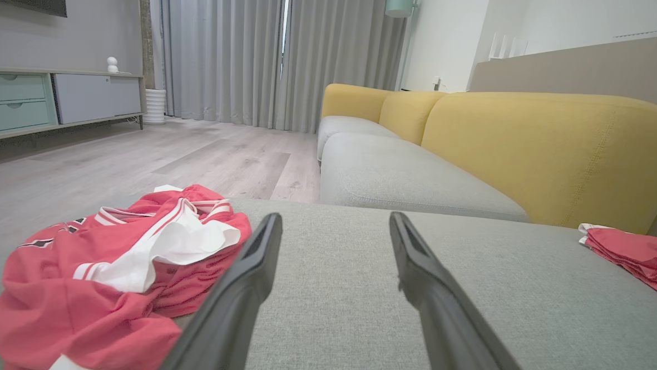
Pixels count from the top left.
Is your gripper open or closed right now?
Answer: My gripper is open.
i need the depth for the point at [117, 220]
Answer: 0.33 m
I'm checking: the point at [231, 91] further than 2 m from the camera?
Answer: yep
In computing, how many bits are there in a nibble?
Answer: Four bits
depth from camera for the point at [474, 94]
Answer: 1.33 m
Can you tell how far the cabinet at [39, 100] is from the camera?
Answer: 1.60 m
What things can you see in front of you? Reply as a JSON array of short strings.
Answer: ["red and white garment", "folded red item", "sofa", "curtains", "cabinet", "gripper fingers"]
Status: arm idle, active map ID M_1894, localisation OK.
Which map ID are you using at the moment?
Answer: M_1894
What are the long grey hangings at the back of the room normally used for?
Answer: Covering a window
